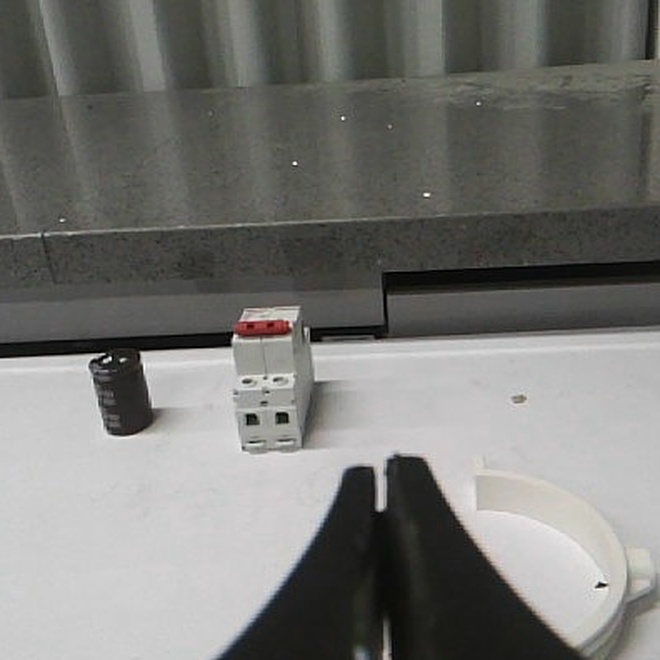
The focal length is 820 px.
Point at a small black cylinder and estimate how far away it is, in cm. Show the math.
Location: (119, 377)
Edge pixels: (111, 350), (133, 434)
Apparent span = √((133 - 111)² + (434 - 350)²) = 87 px
Real span ≈ 5.3 cm
Depth = focal length × real span / apparent span = 820 × 5.3 / 87 = 50.0 cm
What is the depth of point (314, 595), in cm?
7.9
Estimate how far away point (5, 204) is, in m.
0.640
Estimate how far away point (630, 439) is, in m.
0.465
